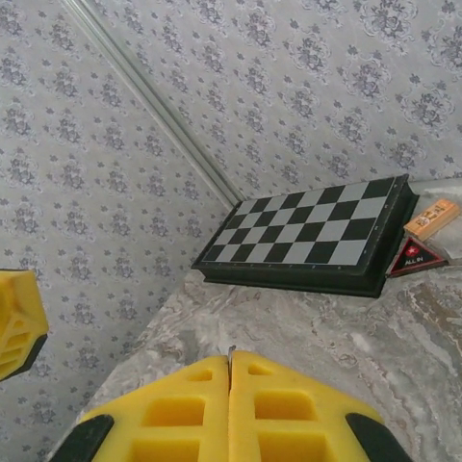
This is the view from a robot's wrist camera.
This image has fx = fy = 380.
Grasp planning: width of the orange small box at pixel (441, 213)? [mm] 29 mm
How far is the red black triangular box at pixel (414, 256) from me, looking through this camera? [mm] 448 mm
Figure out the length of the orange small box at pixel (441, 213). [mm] 64 mm
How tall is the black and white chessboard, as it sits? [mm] 41 mm
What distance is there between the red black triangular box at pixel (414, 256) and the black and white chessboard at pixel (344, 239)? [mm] 87 mm
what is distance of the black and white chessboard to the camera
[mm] 498 mm
